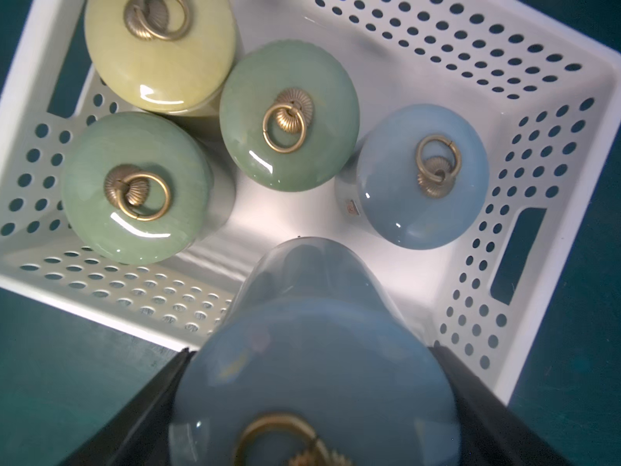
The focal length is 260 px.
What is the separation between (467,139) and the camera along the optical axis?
0.491 feet

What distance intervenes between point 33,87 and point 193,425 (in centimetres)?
18.0

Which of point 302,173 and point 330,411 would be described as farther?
point 302,173

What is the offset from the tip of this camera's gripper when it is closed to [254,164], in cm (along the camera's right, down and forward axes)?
(-2.8, -8.2, 4.3)

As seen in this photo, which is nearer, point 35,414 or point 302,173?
point 302,173

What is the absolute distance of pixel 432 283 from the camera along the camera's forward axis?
25.7 centimetres

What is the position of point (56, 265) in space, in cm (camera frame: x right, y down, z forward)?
(-15.9, 1.9, 15.7)

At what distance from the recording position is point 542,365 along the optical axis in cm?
27.8

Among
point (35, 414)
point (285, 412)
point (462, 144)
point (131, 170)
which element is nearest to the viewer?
point (285, 412)

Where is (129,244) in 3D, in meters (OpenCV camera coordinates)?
(-0.096, 0.005, 0.135)

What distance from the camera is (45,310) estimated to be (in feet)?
0.722

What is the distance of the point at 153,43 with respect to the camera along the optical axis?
127 mm

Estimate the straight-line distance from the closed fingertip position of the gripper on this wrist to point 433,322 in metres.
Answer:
0.201

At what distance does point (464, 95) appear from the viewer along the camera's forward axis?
0.786 feet

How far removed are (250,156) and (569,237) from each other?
21.2cm

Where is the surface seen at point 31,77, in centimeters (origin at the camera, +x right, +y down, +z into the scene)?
(-14.8, -7.7, 12.9)

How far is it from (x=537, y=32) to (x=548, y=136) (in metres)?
0.075

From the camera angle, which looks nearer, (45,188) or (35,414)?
(45,188)

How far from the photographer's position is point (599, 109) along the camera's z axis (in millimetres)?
177

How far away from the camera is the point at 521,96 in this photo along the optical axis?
0.219 m

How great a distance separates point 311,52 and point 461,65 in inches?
5.74

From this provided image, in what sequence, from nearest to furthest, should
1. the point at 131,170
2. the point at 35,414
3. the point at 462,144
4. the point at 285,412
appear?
the point at 285,412
the point at 131,170
the point at 462,144
the point at 35,414

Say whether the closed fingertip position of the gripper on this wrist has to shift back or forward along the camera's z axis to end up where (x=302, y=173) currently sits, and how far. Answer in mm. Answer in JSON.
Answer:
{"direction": "forward", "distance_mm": 49}

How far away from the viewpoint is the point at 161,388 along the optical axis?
0.064m

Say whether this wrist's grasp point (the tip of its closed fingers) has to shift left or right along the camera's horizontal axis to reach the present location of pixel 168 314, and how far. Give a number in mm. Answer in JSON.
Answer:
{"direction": "left", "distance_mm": 87}

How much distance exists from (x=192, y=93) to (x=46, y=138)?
0.298 feet

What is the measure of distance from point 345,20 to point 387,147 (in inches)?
5.54
